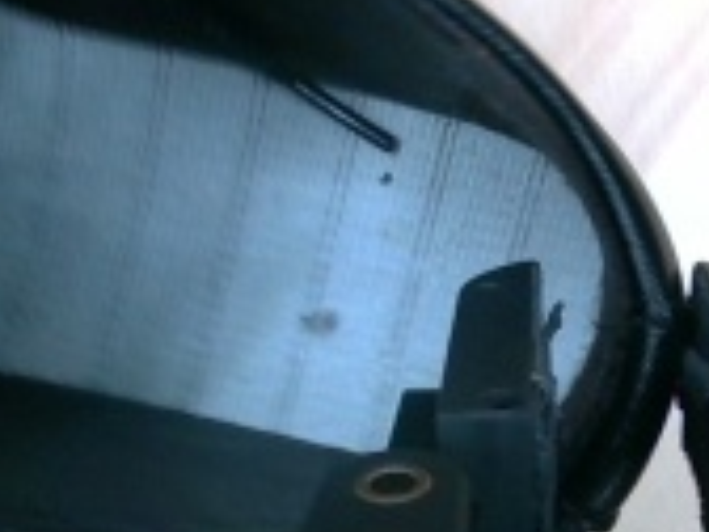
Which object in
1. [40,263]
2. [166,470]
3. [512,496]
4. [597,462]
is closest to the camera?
[512,496]

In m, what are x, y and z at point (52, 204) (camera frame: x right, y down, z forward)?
(-0.056, -0.011, 0.192)

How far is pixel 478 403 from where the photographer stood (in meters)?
0.082

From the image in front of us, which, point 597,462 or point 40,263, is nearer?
point 597,462

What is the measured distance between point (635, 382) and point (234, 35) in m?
0.111

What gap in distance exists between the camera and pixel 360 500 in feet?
0.245

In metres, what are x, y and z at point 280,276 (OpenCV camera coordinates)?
(-0.014, 0.002, 0.189)

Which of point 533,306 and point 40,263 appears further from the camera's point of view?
point 40,263

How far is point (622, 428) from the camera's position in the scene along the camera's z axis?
10.5 cm

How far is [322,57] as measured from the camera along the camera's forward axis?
18.1 cm

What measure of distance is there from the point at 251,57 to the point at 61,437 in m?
0.078

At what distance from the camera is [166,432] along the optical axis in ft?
0.609

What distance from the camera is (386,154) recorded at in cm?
18.4

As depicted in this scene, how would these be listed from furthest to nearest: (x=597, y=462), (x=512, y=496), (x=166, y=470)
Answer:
(x=166, y=470), (x=597, y=462), (x=512, y=496)

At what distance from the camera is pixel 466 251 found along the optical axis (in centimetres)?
18.4

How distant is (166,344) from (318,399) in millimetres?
31

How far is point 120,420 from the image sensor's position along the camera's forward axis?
0.619 feet

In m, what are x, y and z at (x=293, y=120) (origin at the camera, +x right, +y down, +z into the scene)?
(-0.011, -0.027, 0.185)

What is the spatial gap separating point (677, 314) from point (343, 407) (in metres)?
0.096

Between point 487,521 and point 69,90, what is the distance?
13.8 centimetres

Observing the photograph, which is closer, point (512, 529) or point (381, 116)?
point (512, 529)

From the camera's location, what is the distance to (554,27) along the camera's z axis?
18.2 centimetres

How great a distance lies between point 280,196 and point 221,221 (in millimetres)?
12
